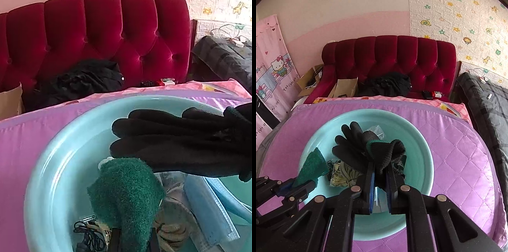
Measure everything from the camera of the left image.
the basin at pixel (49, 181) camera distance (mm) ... 208
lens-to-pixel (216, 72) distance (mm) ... 1185
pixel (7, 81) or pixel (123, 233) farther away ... pixel (7, 81)
